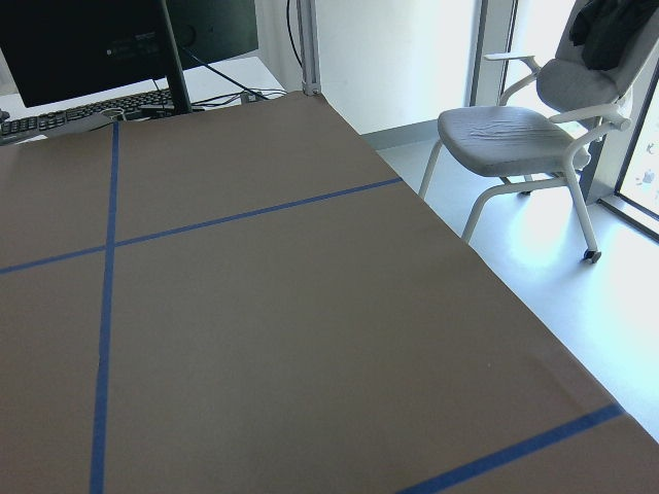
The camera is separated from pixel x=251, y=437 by 380 millimetres.
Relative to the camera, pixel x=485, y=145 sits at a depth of 1670 millimetres.
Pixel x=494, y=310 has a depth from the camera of 475 millimetres.
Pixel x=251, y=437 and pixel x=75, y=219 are 436 millimetres apart.
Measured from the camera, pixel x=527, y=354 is 431 millimetres away.
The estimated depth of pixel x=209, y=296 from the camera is 514 millimetres.
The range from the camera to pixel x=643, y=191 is 2095 millimetres.
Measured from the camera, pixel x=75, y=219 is 650 millimetres away.
